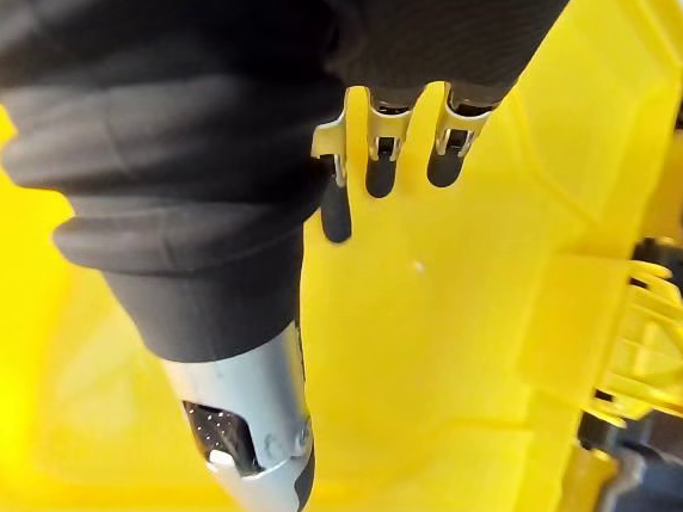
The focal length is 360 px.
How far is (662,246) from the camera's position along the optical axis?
0.23m

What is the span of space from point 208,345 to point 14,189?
116 mm

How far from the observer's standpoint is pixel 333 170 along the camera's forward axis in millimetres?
147

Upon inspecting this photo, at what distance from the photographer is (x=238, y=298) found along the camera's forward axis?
6.0cm

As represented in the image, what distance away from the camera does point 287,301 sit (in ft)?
0.23

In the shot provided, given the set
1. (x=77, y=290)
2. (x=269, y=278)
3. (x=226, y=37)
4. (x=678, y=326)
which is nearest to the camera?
(x=226, y=37)

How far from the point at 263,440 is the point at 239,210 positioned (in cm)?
5.1

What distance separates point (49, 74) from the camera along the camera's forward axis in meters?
0.04

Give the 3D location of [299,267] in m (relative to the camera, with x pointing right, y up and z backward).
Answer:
(-0.008, -0.002, -0.069)

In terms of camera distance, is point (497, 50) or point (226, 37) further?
point (497, 50)

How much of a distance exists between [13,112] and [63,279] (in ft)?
0.38

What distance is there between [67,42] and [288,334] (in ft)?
0.18

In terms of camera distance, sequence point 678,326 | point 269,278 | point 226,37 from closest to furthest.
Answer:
point 226,37 → point 269,278 → point 678,326

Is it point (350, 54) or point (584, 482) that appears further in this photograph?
point (584, 482)

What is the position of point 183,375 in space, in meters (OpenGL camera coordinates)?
(-0.030, -0.023, -0.068)

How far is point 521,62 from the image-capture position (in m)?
0.08

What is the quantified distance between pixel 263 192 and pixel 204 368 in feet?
0.12

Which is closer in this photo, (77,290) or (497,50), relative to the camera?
(497,50)

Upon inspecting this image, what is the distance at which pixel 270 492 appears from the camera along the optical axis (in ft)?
0.27

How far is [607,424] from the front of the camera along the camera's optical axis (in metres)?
0.22

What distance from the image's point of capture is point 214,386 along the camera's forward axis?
67mm

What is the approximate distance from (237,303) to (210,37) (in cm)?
3.9

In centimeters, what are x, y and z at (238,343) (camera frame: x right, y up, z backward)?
(-1.9, -1.6, -6.4)
